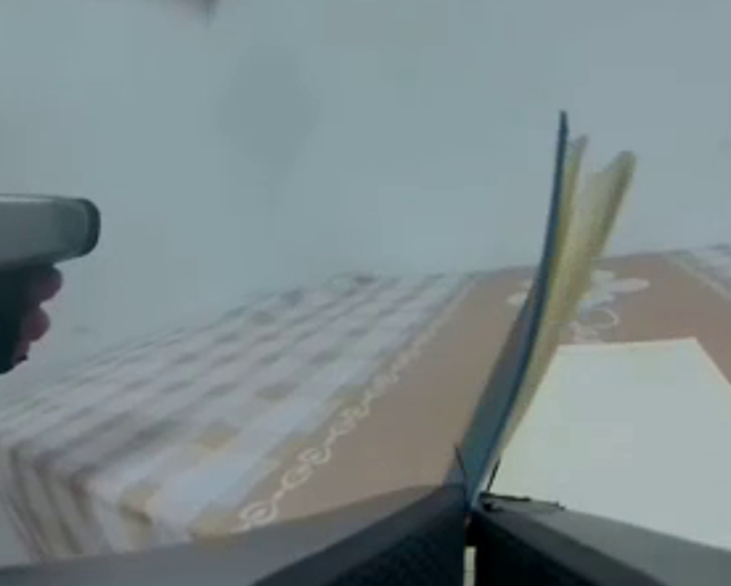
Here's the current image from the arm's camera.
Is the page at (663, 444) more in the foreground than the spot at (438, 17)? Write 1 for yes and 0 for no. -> 1
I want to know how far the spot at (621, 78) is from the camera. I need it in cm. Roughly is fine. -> 50 centimeters
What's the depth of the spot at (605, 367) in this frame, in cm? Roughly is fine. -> 24 centimeters
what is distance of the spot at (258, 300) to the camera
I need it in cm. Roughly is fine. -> 82 centimeters
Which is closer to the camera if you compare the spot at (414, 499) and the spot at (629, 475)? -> the spot at (414, 499)
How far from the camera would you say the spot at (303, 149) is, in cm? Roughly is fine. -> 80 centimeters
